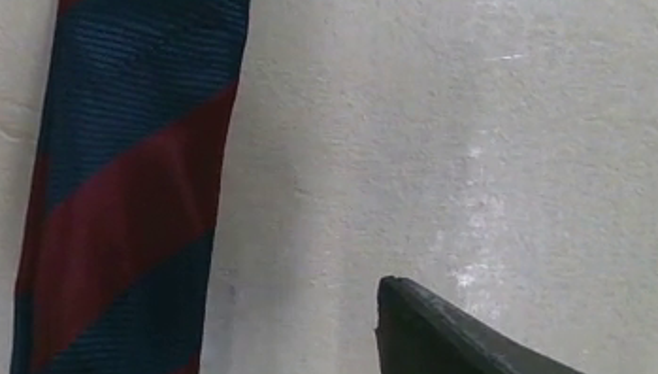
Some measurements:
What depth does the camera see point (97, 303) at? 14.7 cm
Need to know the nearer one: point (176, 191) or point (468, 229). Point (176, 191)
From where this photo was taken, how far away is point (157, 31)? 15.0 cm
